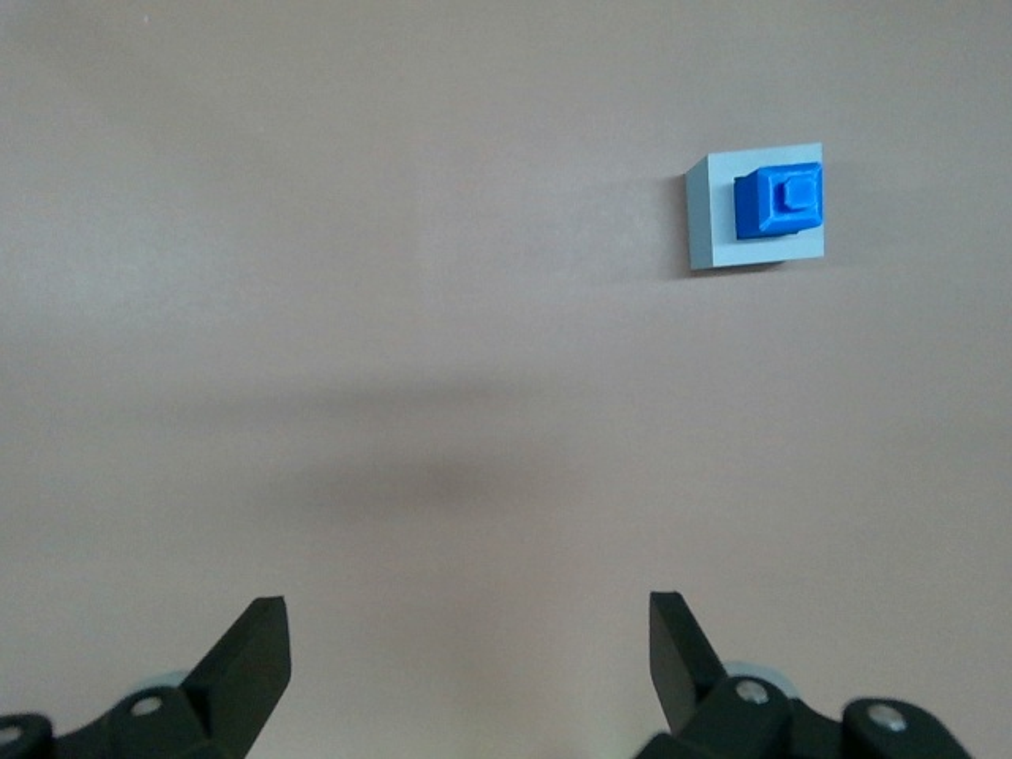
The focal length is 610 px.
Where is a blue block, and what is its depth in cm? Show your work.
Pixel: (778, 201)
Opposite edges: (735, 204), (822, 197)
Apparent size = √((822 − 735)² + (204 − 197)²) = 87 px
Real size ≈ 6.4 cm
Depth = focal length × real size ÷ apparent size = 610 × 6.4 ÷ 87 = 44.9 cm
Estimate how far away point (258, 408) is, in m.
0.621
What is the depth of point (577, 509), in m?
0.617
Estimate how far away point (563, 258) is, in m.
0.585
